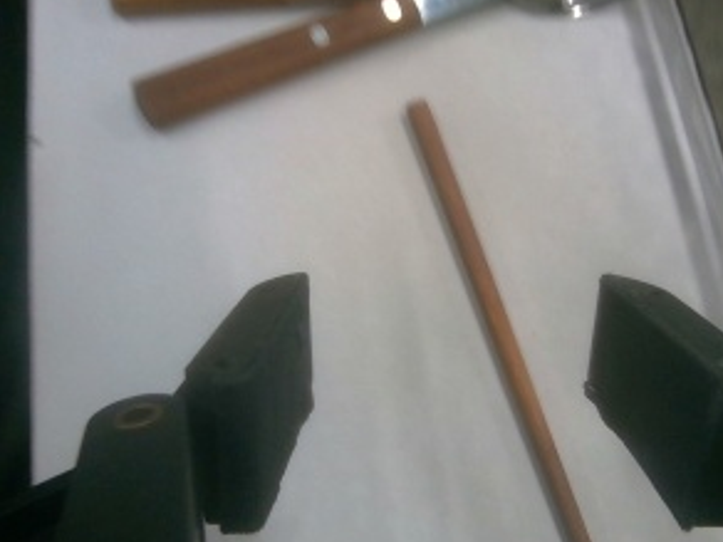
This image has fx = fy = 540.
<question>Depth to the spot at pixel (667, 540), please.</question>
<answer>16cm</answer>
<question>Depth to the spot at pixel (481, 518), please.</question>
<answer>16cm</answer>
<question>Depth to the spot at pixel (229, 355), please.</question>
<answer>8cm</answer>
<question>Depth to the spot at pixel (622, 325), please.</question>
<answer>9cm</answer>
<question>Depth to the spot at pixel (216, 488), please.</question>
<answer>7cm</answer>
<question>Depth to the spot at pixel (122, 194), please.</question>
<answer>18cm</answer>
